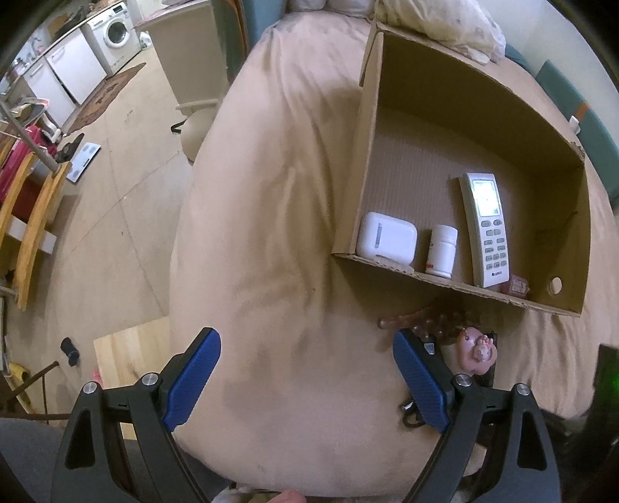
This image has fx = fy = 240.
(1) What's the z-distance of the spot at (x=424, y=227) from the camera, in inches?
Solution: 8.3 inches
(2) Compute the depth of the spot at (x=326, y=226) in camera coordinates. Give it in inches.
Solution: 8.4 inches
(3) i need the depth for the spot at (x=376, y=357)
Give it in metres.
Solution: 0.184 metres
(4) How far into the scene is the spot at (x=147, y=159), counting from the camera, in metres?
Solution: 0.786 metres
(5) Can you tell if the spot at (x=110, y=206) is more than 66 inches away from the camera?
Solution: No
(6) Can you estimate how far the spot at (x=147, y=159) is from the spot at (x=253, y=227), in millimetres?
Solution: 952 millimetres
